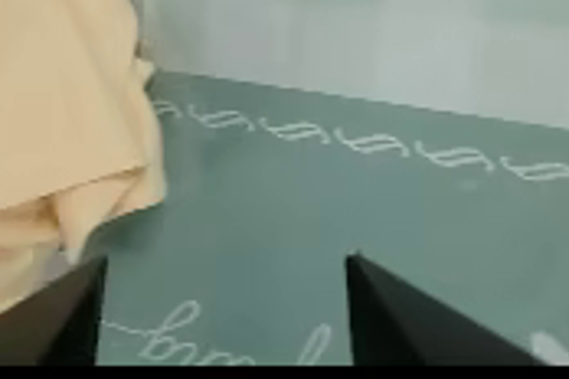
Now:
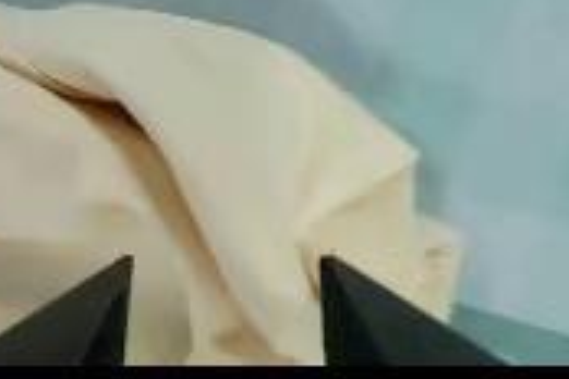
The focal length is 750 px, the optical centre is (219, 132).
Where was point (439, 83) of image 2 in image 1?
out of view
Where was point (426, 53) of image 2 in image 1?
out of view
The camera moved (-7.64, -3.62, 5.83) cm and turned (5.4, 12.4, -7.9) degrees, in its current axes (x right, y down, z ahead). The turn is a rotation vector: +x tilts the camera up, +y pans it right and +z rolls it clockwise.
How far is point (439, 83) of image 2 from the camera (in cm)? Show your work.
In image 1: out of view, so can't triangulate
Estimated depth ≈ 27.1 cm
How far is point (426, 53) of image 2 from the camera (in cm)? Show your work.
In image 1: out of view, so can't triangulate
Estimated depth ≈ 27.0 cm
